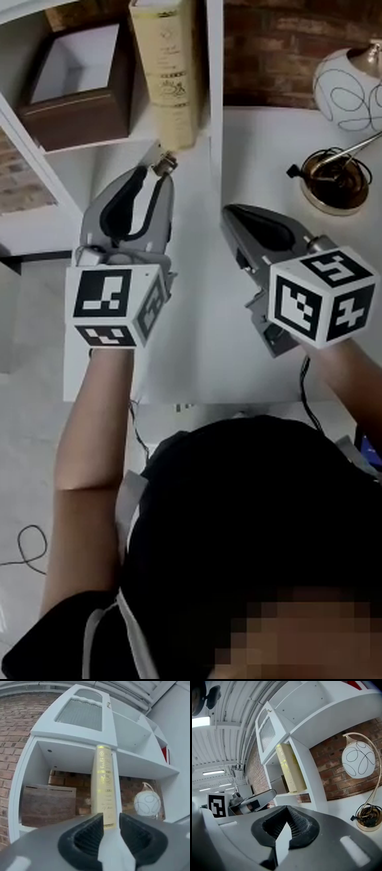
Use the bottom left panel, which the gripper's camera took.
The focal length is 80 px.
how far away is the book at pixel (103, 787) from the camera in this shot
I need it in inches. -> 7.2 inches
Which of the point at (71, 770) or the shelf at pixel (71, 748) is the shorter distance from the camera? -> the shelf at pixel (71, 748)
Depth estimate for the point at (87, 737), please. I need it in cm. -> 24.4 centimeters
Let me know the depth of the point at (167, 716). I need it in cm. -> 72.2 centimeters
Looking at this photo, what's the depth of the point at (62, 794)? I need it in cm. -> 18.0 centimeters
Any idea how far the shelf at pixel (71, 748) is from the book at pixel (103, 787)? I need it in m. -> 0.171 meters
